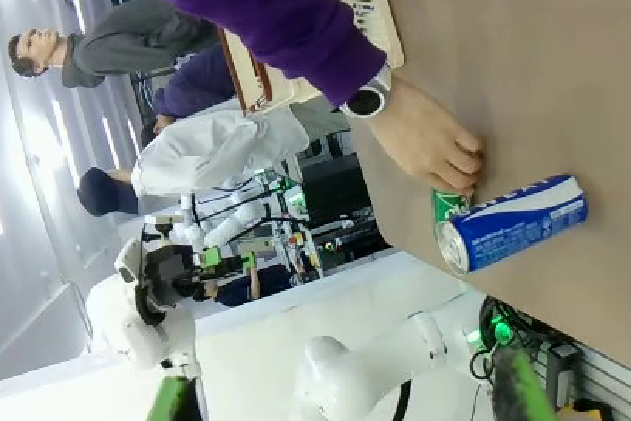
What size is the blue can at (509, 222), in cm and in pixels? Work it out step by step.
True size ≈ 14.0 cm
Edge pixels: (442, 253), (582, 190)
Apparent size = sqrt((582 - 442)^2 + (253 - 190)^2) = 154 px
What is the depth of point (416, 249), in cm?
98.8
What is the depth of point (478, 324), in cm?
100.3
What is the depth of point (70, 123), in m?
4.73
